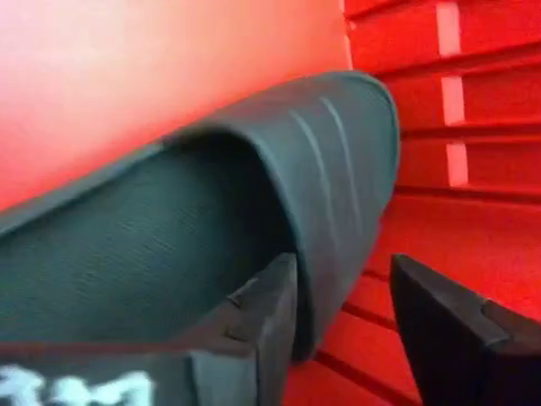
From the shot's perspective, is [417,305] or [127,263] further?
[127,263]

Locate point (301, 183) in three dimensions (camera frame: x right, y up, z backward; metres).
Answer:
(0.010, 0.006, -0.110)

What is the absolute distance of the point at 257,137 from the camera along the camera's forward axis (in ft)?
0.33

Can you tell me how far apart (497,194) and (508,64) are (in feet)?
0.17

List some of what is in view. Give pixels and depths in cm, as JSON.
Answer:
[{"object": "strap", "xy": [317, 226], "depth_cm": 11.6}]

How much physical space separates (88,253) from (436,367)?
0.315ft

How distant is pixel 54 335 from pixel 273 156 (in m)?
0.08

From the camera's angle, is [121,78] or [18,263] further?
[121,78]

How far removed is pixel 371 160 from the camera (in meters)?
0.15

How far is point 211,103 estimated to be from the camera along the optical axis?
146mm

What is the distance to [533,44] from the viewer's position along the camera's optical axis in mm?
128

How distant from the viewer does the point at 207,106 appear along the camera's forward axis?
14.5 centimetres

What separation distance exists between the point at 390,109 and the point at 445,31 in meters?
0.04

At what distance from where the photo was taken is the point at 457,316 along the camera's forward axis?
0.06 m

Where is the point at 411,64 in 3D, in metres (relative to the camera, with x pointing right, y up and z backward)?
(0.067, 0.065, -0.166)

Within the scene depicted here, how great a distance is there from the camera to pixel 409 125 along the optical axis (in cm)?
17.1

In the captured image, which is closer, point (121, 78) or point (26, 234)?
point (26, 234)

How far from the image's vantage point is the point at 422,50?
6.33 inches
